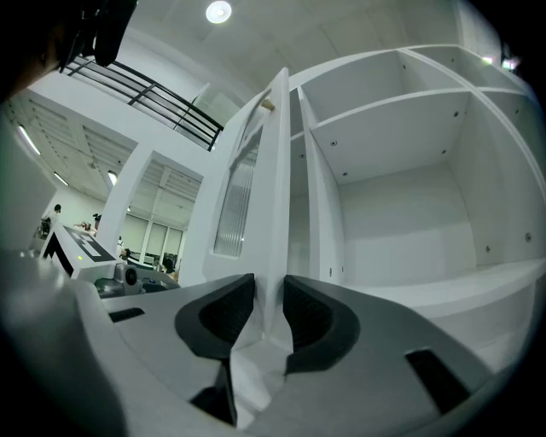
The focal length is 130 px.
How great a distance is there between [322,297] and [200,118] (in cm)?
297.1

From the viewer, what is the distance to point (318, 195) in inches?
7.30

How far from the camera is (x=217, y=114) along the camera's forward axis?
10.143 feet

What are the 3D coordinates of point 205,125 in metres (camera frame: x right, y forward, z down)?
(-1.244, 1.967, -1.683)

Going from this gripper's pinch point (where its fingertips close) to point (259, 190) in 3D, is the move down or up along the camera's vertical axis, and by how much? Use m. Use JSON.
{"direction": "up", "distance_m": 0.082}

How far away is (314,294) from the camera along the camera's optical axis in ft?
0.23

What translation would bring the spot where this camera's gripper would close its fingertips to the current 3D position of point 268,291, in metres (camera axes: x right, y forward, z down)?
(0.004, 0.000, 0.016)

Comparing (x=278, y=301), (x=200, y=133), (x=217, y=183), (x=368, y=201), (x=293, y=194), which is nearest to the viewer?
(x=278, y=301)

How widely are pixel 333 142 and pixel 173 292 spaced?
1.171ft

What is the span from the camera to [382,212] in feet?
0.99

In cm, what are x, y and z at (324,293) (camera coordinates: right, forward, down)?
(3.3, 7.0, 4.9)

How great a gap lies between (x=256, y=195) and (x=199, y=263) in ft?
3.50

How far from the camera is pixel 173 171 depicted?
6.094 feet

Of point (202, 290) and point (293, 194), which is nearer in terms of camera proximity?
point (202, 290)

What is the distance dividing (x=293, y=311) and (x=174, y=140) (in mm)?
2168

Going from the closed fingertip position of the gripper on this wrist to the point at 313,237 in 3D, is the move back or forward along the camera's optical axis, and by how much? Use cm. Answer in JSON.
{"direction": "forward", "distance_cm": 6.0}

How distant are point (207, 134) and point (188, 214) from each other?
2.64 meters

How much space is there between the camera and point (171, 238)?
5155 millimetres

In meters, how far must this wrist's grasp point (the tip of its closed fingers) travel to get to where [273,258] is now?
0.02

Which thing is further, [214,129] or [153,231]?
[153,231]

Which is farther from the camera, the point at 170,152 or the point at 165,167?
the point at 165,167

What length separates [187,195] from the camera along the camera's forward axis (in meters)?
2.58

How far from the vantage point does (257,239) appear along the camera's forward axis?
0.13 m

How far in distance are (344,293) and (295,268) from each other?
14.20 inches

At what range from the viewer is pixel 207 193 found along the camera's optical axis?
52.31 inches

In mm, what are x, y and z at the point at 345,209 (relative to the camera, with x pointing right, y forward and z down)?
(233, 377, -17)

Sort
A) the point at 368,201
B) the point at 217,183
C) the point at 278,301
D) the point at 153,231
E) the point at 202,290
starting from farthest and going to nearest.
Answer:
1. the point at 153,231
2. the point at 217,183
3. the point at 368,201
4. the point at 278,301
5. the point at 202,290
